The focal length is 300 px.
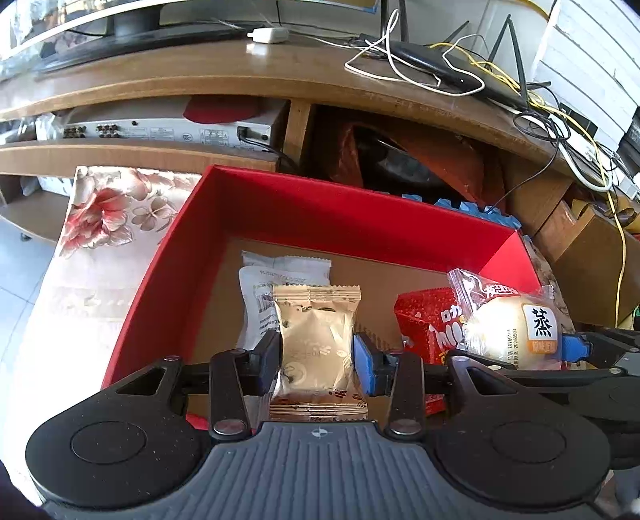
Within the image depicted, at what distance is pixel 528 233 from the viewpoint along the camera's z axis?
43.8 centimetres

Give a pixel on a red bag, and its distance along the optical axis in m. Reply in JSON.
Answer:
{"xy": [427, 321], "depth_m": 0.218}

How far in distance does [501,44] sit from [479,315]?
0.591 meters

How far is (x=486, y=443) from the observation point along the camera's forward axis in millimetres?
49

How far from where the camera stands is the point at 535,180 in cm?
40.6

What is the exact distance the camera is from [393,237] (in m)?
0.256

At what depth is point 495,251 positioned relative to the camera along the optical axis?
26.2 cm

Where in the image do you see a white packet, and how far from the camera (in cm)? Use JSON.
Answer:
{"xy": [261, 284], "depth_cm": 19.5}

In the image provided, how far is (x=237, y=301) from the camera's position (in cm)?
22.4

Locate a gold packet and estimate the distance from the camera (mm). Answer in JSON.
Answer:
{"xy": [316, 348], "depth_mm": 148}

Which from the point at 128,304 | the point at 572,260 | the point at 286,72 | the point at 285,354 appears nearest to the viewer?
the point at 285,354

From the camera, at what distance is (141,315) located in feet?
0.449

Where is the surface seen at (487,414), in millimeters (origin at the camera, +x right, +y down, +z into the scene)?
(41, 35, 59)

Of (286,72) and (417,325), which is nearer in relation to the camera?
(417,325)

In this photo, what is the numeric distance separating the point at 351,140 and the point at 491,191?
0.295m

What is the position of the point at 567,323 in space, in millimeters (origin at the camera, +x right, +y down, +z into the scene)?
(302, 65, 267)

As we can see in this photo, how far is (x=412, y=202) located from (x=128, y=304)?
244mm

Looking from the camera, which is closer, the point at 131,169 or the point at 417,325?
the point at 417,325

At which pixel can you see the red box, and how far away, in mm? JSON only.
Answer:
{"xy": [320, 207], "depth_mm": 240}

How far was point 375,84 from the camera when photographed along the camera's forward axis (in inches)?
9.84

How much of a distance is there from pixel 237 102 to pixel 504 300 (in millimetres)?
334
